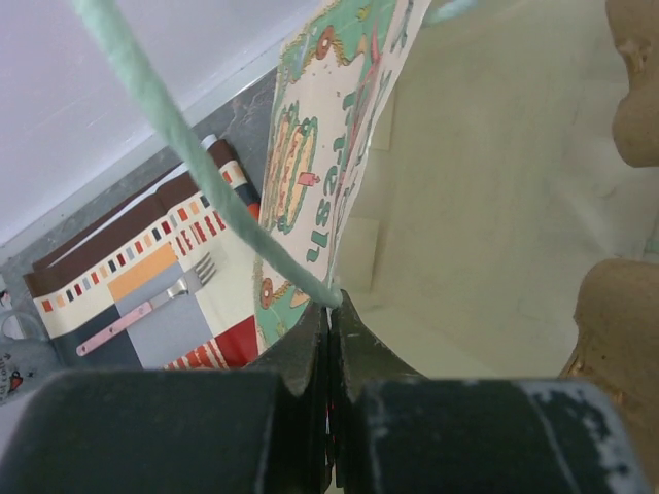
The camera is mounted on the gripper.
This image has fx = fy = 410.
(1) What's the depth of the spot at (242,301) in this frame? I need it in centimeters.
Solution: 40.9 cm.
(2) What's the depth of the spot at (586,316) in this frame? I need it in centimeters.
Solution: 9.8 cm.
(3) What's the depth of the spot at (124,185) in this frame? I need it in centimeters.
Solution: 45.8 cm.
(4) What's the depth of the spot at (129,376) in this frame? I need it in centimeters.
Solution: 3.4 cm.
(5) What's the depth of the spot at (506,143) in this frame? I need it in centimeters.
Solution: 34.1 cm.
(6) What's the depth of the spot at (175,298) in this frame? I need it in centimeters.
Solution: 43.1 cm.
